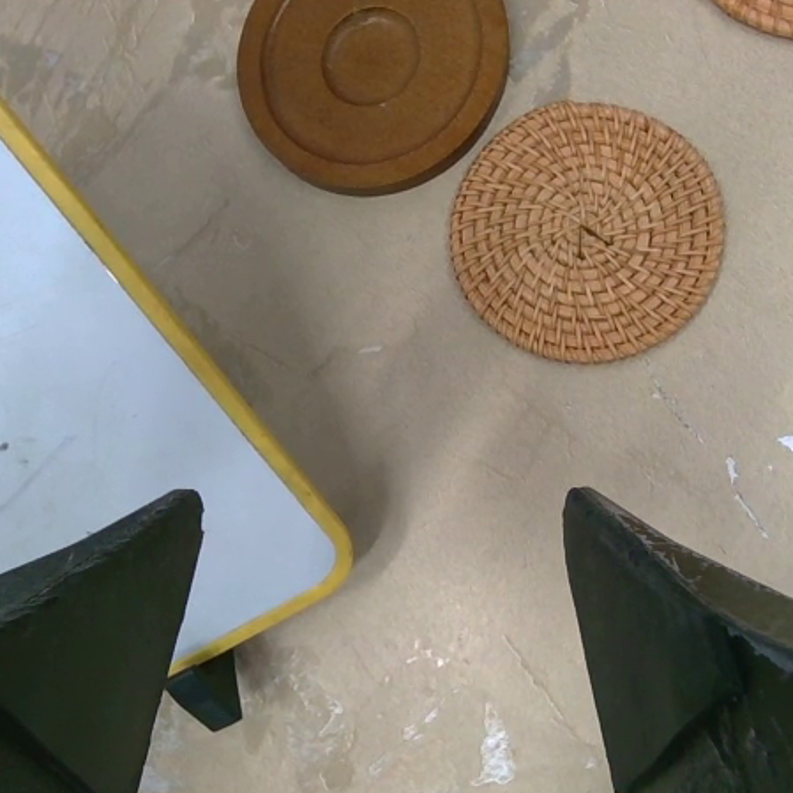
How far ahead of the fingertips, along the gripper's axis, is the woven coaster at (589, 218)? Measure in m.
The gripper's remaining advance to be level with the woven coaster at (589, 218) is 0.136 m.
Operator question: is the woven coaster at (589, 218) to the gripper's left in this view? Write 1 for yes and 0 for no.
0
how far do I still have to push forward to be even with the dark turned-wood coaster at (371, 62)
Measure in m.
Moving straight along its axis, the tool tip reaches the level of the dark turned-wood coaster at (371, 62) after 0.199 m.
